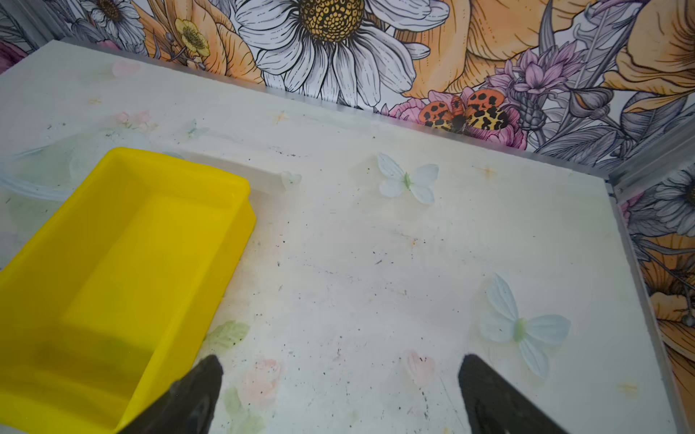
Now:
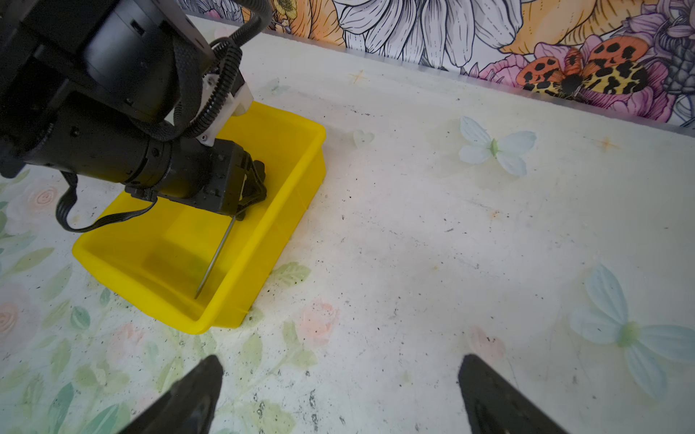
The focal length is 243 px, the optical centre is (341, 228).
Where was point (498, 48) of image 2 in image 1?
[401, 93]
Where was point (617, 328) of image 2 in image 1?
[512, 325]
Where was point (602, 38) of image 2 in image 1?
[473, 89]
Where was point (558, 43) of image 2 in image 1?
[444, 91]
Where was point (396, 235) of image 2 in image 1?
[332, 275]
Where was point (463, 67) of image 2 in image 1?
[375, 107]
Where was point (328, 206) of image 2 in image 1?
[261, 255]
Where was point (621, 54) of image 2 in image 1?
[488, 101]
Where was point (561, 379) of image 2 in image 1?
hidden
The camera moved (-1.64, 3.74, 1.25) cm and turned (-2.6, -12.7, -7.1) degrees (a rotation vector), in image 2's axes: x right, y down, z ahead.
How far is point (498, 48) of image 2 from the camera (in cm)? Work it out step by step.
Match in image 1: (401, 93)
Lens distortion: small, but non-square pixels can throw off triangulation
Depth by eye ≈ 38.5 cm
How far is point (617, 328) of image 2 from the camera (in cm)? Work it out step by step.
Match in image 1: (512, 325)
Lens distortion: small, but non-square pixels can throw off triangulation
Depth by eye ≈ 24.5 cm
